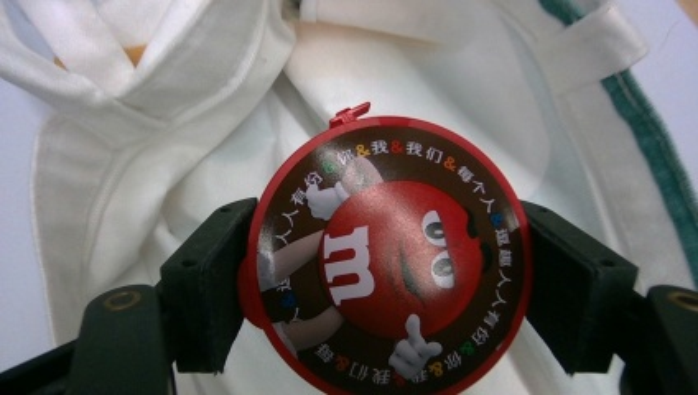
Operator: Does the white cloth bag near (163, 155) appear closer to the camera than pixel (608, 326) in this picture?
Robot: no
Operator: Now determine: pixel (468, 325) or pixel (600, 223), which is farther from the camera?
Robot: Pixel (600, 223) is the more distant one.
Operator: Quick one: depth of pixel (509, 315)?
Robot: 3 inches.
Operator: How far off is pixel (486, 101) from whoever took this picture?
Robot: About 7 inches from the camera.
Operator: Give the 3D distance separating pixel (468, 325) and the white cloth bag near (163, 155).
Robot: roughly 6 inches
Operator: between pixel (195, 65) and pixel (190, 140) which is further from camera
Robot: Looks like pixel (190, 140).
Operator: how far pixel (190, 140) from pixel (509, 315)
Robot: Straight line: 6 inches.
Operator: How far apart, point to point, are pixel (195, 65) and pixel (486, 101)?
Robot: About 5 inches apart.
